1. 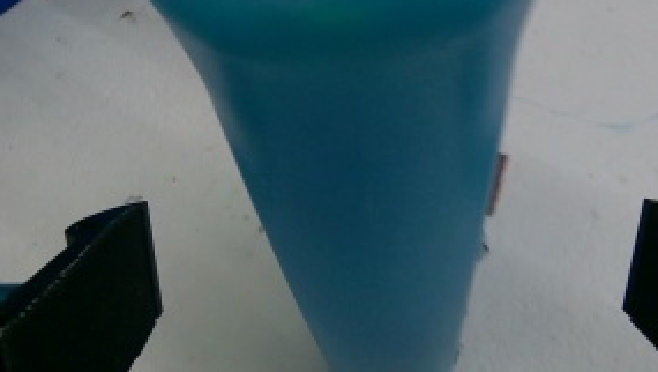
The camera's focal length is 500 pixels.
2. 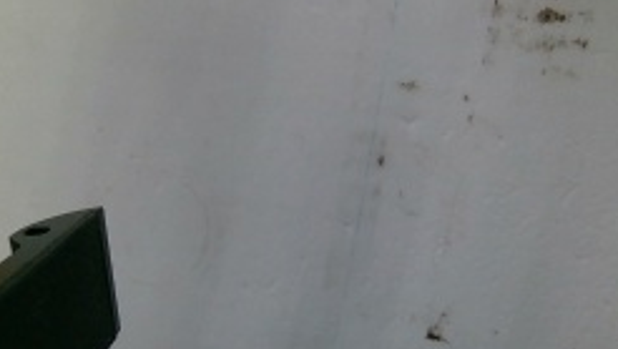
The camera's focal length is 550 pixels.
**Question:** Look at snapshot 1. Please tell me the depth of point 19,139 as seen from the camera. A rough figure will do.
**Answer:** Looks like 264mm.

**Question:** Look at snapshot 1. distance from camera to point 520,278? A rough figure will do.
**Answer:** It's about 186mm away.

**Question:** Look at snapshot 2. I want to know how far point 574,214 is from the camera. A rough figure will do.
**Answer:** Estimated at 214mm.

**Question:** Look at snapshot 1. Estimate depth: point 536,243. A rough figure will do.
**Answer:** Depth: 193mm.

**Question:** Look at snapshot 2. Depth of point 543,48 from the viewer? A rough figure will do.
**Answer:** The depth is 214mm.

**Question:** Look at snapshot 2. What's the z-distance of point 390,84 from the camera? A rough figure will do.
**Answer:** Around 221mm.

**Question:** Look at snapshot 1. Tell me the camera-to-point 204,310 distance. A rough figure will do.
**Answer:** Approximately 195mm.

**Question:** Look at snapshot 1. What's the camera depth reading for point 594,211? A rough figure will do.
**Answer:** About 198mm from the camera.

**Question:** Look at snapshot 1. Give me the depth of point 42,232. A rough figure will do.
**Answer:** 227mm.

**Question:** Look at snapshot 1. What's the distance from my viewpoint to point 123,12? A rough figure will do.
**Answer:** Roughly 315mm.

